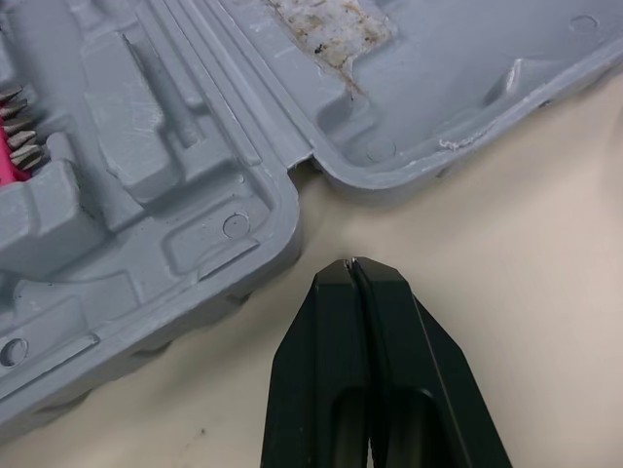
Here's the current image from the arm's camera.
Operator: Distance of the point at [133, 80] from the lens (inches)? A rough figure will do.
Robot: about 5 in
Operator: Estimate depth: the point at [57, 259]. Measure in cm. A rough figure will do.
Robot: about 11 cm
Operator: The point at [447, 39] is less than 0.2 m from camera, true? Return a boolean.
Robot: true
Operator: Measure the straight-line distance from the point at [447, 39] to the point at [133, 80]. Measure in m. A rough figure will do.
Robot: about 0.10 m
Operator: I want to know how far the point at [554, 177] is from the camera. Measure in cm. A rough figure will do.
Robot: about 11 cm
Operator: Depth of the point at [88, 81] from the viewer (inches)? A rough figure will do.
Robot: about 5 in
